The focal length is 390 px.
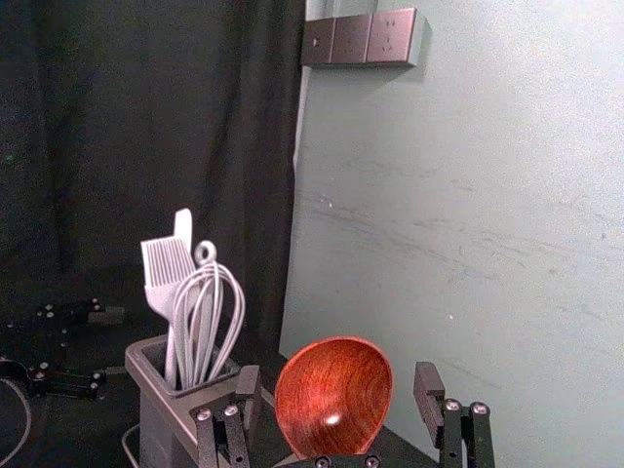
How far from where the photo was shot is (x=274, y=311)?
3.249ft

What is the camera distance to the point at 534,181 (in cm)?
59.3

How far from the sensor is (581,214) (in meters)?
0.558

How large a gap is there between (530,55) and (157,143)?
2.228ft

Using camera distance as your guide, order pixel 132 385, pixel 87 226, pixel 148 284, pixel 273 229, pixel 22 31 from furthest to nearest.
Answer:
pixel 273 229
pixel 87 226
pixel 22 31
pixel 132 385
pixel 148 284

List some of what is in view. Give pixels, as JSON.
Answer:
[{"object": "reddish-brown wooden spoon", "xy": [333, 394]}]

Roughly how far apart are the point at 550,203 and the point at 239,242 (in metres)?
0.655

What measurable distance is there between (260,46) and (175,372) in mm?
729

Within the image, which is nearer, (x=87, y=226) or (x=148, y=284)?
(x=148, y=284)

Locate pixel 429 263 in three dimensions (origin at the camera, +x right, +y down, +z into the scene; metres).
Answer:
(0.224, 0.055, 0.727)

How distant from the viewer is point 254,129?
33.94 inches

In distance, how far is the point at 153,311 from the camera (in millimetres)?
662

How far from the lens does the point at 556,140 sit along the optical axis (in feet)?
1.862

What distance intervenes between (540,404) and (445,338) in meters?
0.178

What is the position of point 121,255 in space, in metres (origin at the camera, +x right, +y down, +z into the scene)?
(-0.402, 0.045, 0.808)

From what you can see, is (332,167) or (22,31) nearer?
(22,31)

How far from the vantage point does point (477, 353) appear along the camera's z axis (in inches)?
27.00

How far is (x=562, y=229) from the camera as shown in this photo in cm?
57.7
